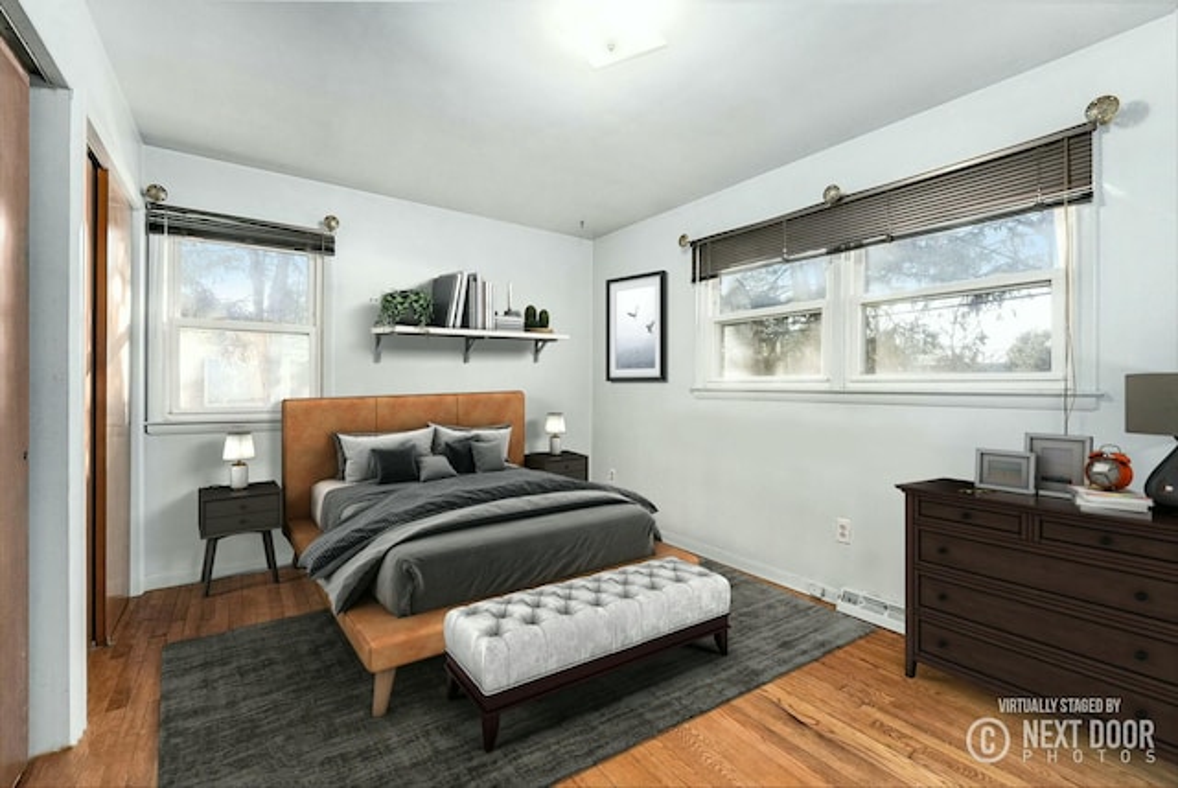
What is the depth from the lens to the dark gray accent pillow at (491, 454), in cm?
390.2
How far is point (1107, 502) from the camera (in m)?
1.912
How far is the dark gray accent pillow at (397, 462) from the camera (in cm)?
350.0
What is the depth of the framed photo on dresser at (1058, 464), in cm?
219.5
